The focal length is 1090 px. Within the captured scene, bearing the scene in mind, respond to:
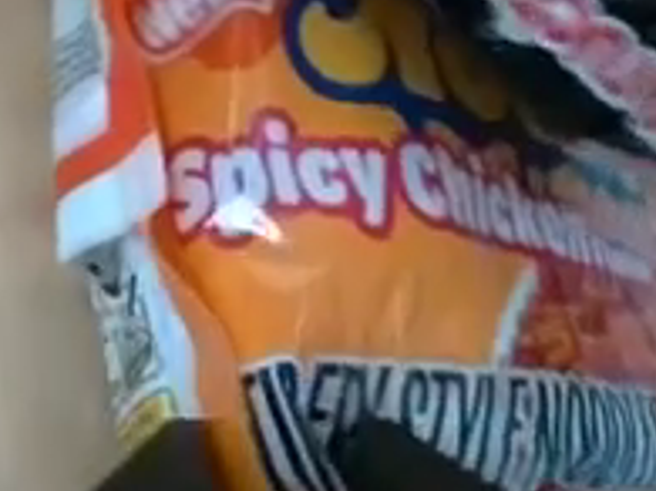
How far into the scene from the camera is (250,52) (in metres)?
0.116

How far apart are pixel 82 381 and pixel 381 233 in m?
0.040

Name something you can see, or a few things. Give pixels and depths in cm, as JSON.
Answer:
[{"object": "orange packet", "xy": [459, 311], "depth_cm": 11.8}]

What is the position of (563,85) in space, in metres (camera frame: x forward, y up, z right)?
(0.130, 0.018, 0.026)

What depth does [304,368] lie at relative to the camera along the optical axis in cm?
10.4

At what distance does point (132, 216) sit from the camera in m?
0.111

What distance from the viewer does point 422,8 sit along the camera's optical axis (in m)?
0.133

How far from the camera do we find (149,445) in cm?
9.6

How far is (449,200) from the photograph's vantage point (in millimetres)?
123

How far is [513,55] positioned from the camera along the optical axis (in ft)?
0.413

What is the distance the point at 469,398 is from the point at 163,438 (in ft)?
0.112

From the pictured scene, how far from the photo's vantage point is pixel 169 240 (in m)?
0.110

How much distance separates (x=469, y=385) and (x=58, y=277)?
1.97 inches

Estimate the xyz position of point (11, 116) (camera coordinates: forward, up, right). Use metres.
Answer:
(0.132, 0.016, -0.039)
